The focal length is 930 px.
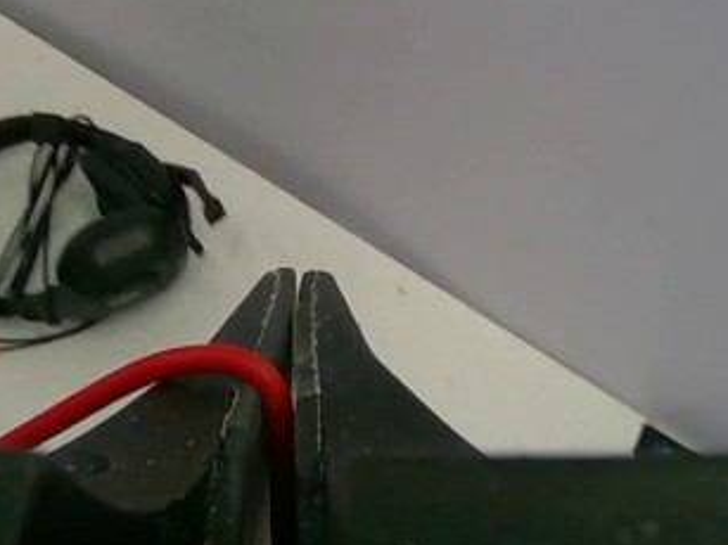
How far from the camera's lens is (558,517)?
1.31 inches

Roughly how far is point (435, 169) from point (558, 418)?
0.208 meters

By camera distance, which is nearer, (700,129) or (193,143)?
(700,129)

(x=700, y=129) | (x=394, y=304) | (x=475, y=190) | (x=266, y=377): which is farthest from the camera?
(x=394, y=304)

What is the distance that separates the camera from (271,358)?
4.16 inches

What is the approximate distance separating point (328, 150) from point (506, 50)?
19.0cm

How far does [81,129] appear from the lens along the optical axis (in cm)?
68.3

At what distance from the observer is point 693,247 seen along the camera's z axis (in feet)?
1.970

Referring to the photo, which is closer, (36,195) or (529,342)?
(36,195)

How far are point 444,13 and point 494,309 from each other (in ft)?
0.853

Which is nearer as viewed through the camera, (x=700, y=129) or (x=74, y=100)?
(x=700, y=129)

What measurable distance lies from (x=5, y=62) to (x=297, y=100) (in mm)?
267

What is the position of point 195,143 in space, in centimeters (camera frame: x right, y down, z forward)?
(-14.0, -10.8, 76.3)

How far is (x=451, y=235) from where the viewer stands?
2.319 feet

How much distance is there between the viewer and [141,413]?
0.282 feet

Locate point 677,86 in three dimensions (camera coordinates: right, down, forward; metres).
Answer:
(0.178, -0.106, 0.526)

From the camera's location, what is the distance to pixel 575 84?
55.9cm

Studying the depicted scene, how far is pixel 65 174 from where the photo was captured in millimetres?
695

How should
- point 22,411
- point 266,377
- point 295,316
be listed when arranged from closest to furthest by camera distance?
point 266,377 < point 295,316 < point 22,411

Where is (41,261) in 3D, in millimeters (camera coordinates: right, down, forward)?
(-233, -8, 665)

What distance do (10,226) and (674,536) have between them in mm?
702

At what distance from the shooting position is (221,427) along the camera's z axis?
0.085m

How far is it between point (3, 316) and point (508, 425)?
14.29 inches
